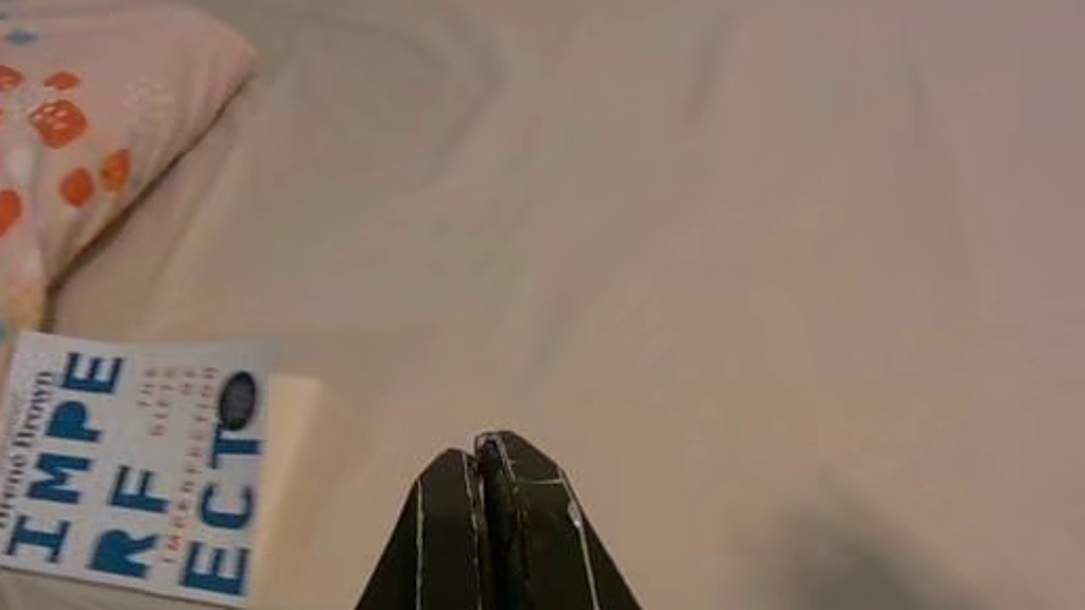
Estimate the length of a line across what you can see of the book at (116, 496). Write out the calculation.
True size: about 14.1 cm
Opposite edges: (101, 584), (144, 346)
Size in pixels = sqrt((144 - 101)^2 + (584 - 346)^2) = 242 px
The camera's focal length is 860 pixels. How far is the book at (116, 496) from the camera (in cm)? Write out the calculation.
Distance from the camera = focal length * true size / size in pixels = 860 * 14.1 / 242 = 50.1 cm
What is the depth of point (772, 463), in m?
0.437
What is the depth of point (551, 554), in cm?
7.8
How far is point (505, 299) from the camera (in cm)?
55.3
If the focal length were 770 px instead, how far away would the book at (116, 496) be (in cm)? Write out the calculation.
Distance from the camera = focal length * true size / size in pixels = 770 * 14.1 / 242 = 44.9 cm
